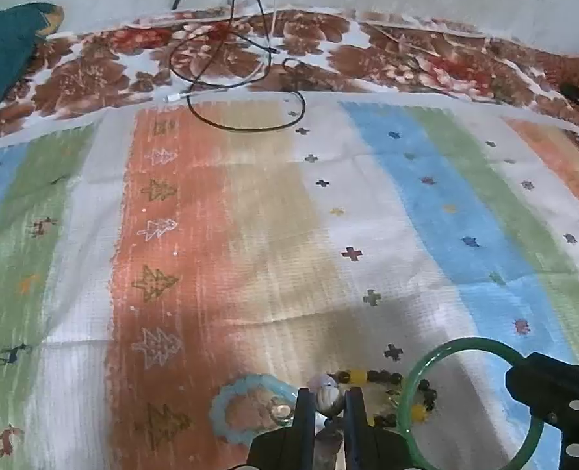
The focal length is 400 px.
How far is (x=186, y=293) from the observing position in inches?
13.33

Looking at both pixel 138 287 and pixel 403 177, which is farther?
pixel 403 177

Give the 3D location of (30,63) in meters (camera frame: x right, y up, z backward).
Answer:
(-0.564, 0.398, -0.681)

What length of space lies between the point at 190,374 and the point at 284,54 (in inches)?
25.77

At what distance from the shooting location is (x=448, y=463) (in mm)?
239

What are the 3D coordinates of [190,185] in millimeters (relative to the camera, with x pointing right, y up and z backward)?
(-112, 59, -446)

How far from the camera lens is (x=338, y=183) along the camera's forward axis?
0.468 m

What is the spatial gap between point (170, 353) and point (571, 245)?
49.6cm

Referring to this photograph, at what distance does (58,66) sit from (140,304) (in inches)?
25.72

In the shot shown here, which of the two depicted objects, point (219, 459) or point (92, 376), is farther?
point (92, 376)

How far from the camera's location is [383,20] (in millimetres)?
852

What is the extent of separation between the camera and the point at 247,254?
1.242 ft

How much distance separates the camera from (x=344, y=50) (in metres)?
0.772

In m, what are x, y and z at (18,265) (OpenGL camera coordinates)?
(-0.285, -0.018, -0.350)

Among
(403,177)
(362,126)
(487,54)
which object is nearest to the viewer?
(403,177)

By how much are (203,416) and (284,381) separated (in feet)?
0.222

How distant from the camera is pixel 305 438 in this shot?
0.294 feet

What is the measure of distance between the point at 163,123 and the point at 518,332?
1.699ft

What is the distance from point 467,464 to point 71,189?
499mm

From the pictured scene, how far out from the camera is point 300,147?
0.520 m

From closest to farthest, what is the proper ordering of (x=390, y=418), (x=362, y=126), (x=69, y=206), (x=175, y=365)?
(x=390, y=418) → (x=175, y=365) → (x=69, y=206) → (x=362, y=126)

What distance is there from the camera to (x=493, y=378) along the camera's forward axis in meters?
0.290

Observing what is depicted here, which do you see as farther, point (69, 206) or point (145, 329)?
point (69, 206)
